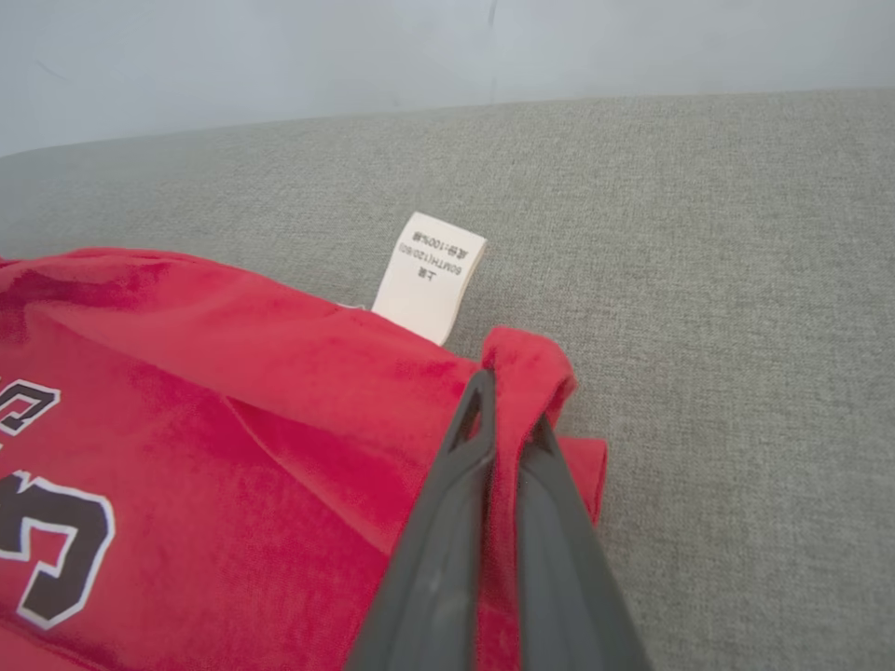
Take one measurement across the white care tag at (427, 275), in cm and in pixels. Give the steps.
Real span ≈ 3.1 cm
Opposite edges: (406, 328), (449, 223)
Span in pixels = √((449 - 406)² + (328 - 223)²) = 113 px
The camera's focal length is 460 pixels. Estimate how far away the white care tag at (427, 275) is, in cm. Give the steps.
Depth = focal length × real span / span in pixels = 460 × 3.1 / 113 = 12.6 cm
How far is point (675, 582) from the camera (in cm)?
11.0
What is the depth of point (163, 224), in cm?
25.5
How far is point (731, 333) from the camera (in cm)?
14.6
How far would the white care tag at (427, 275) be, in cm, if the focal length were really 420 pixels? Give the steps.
Depth = focal length × real span / span in pixels = 420 × 3.1 / 113 = 11.5 cm
